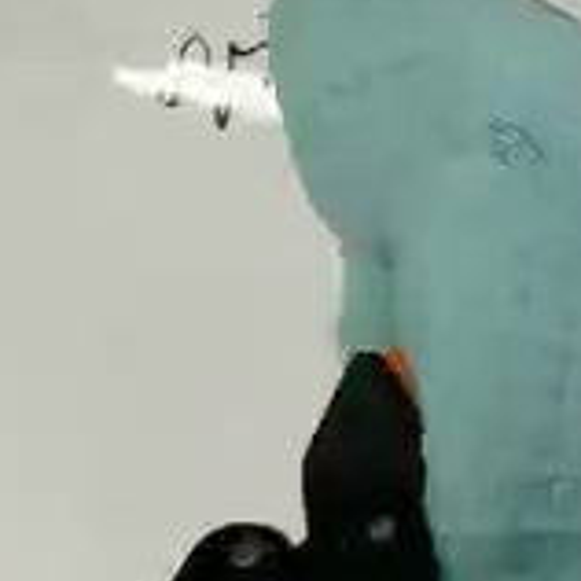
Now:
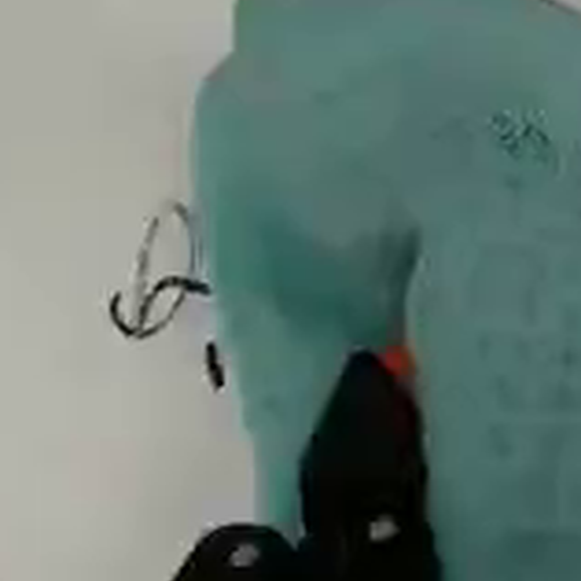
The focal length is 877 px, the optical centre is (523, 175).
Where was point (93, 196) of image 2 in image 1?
[146, 37]
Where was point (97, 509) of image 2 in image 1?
[145, 199]
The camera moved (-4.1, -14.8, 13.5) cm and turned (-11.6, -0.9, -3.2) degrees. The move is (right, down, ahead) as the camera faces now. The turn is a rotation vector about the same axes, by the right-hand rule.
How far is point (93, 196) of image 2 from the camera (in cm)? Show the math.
Match in image 1: (146, 37)
Lens distortion: small
Corrected for the turn = (146, 37) rotated by (11.6, 0.9, 3.2) degrees = (155, -174)
Parallax in y = -174 - 196 = -370 px
Pixels from centre = -174 - 175 = -349 px
Depth = (focal length × move down - pixels from centre × move ahead) / parallax = (877 × (-14.8) - (-349) × 13.5) / (-370) = (-12979.6 - (-4711.5)) / (-370) = -8268.1 / (-370) = 22.3 cm
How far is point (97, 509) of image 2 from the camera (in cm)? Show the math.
Match in image 1: (145, 199)
Lens distortion: small
Corrected for the turn = (145, 199) rotated by (11.6, 0.9, 3.2) degrees = (159, -1)
Parallax in y = -1 - 509 = -510 px
Pixels from centre = -1 - 175 = -176 px
Depth = (focal length × move down - pixels from centre × move ahead) / parallax = (877 × (-14.8) - (-176) × 13.5) / (-510) = (-12979.6 - (-2376)) / (-510) = -10603.6 / (-510) = 20.8 cm
